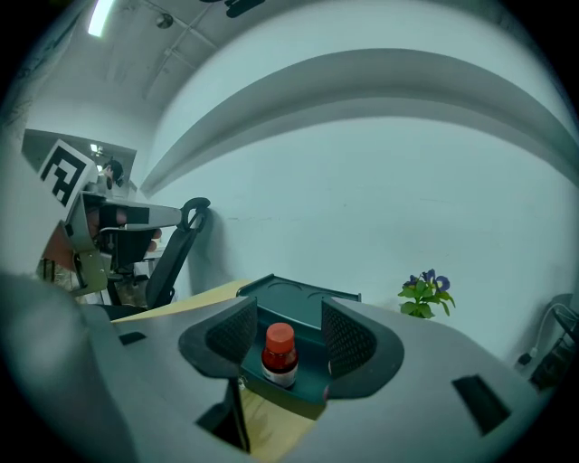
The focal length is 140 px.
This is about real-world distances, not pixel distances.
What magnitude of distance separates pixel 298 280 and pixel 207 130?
2.961ft

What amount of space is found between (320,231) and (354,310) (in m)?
0.34

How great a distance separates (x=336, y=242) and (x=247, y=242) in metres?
0.34

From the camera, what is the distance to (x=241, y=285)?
1.478 feet

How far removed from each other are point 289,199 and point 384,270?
1.204ft

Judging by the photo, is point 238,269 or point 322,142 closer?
point 322,142

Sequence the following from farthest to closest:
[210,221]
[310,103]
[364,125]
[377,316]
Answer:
[210,221], [310,103], [364,125], [377,316]

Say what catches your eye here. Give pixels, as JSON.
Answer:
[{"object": "red cap", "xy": [280, 336]}, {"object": "dark green box", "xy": [289, 399]}, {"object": "potted plant", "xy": [425, 295]}]

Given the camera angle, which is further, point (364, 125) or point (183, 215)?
point (183, 215)

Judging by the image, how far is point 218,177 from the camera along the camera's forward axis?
647 millimetres

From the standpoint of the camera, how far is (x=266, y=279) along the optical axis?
348 mm

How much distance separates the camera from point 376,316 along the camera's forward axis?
66 mm

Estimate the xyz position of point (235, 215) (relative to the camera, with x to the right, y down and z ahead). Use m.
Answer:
(-0.233, -0.062, 0.575)

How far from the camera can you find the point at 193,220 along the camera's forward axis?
59.8 cm

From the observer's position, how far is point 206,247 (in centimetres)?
67.8

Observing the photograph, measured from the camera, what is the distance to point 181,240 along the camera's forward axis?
16.79 inches

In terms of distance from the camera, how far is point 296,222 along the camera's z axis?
447 millimetres

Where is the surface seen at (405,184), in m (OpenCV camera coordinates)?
(0.325, -0.127, 0.301)
